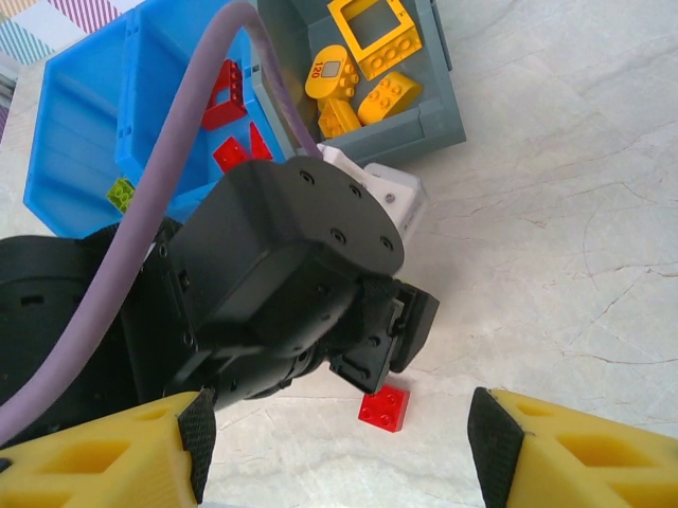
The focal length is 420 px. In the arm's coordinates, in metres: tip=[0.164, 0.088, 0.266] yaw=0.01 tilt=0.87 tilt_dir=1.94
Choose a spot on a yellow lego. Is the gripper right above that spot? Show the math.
Yellow lego: at (375, 58)
Going straight down, the gripper lands at: (470, 402)
Gap right in the image ≈ -0.052 m
Gap up in the image ≈ 0.330 m
Image right, in the arm's axes = (cos(yaw), sin(yaw)) = (cos(0.01), sin(0.01)) = (1.000, 0.010)
Image up, in the arm's axes = (-sin(yaw), cos(yaw)) = (-0.010, 1.000)
Move = gap right * image right + gap up * image up = -0.052 * (1.000, 0.010) + 0.330 * (-0.010, 1.000) = (-0.055, 0.329) m
Goal = tip + move = (0.164, 0.088) + (-0.055, 0.329) = (0.109, 0.417) m
Distance to move = sqrt((-0.055)^2 + 0.329^2) = 0.334 m
Lined up (within 0.02 m)? 0.334 >= 0.02, so no
